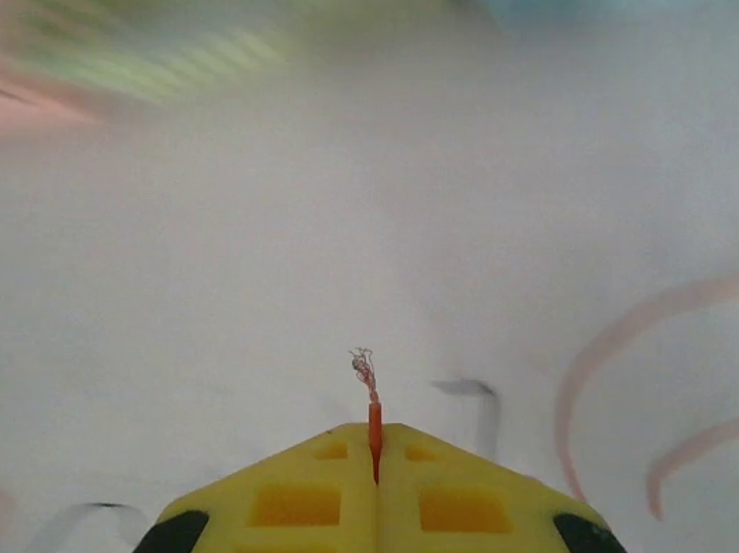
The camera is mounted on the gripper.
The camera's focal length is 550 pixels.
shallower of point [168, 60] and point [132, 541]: Point [168, 60]
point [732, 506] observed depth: 23.6 cm
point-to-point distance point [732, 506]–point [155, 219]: 33.3 cm
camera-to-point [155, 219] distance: 33.7 cm
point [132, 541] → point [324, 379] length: 17.5 cm
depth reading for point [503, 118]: 26.4 cm
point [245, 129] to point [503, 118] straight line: 14.6 cm
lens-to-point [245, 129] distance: 31.4 cm
